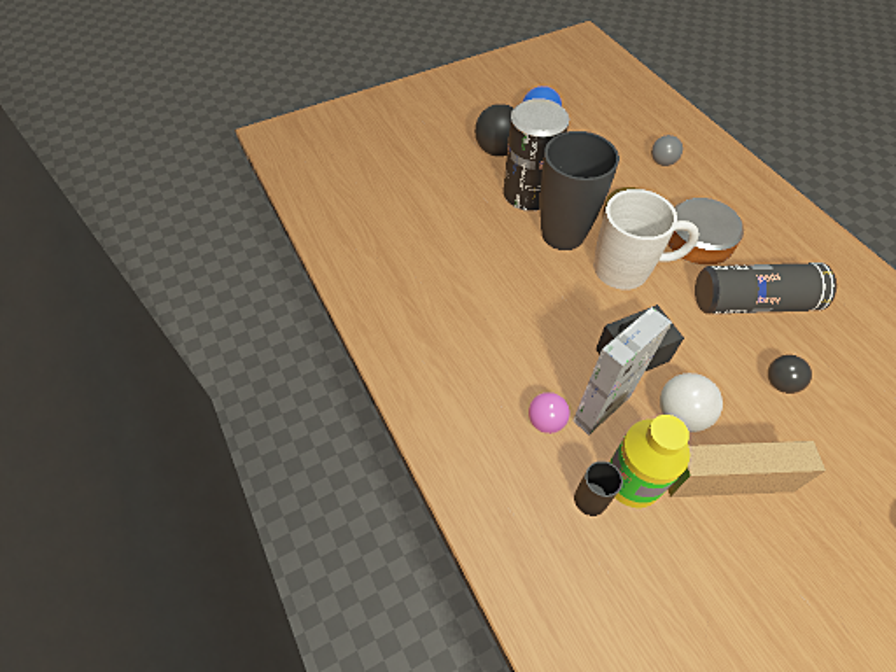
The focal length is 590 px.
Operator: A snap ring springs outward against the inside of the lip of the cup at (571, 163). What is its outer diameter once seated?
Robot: 7.3 cm
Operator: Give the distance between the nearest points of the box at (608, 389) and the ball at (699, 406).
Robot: 2.4 cm
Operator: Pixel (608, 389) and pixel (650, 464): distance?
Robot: 7.0 cm
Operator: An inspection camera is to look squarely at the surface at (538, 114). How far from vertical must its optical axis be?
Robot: 0°
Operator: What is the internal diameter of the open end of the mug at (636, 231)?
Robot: 6.7 cm
